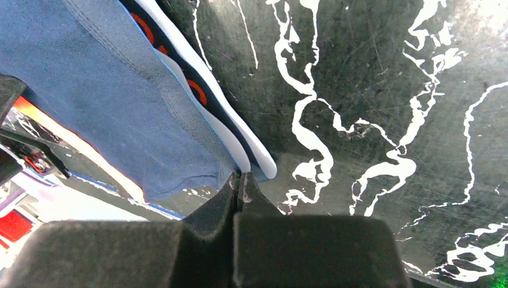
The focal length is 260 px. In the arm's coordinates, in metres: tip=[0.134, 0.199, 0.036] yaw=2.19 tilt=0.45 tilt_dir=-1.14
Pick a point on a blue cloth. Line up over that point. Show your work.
Blue cloth: at (76, 50)
Spot straight below the gripper: (254, 154)
Error right in the image ≈ -0.113 m
Error up in the image ≈ 0.050 m
Image right, in the arm's axes = (cos(yaw), sin(yaw)) = (cos(2.19), sin(2.19)) = (-0.580, 0.814)
Image up, in the arm's axes = (-sin(yaw), cos(yaw)) = (-0.814, -0.580)
Move = error right × image right + error up × image up = -0.113 × (-0.580, 0.814) + 0.050 × (-0.814, -0.580) = (0.025, -0.121) m
New position = tip + move = (0.134, 0.199) + (0.025, -0.121) = (0.159, 0.078) m
Length of the move = √(0.025² + (-0.121)²) = 0.124 m
Lined up before moving (within 0.02 m)? 0.124 ≥ 0.02, so no
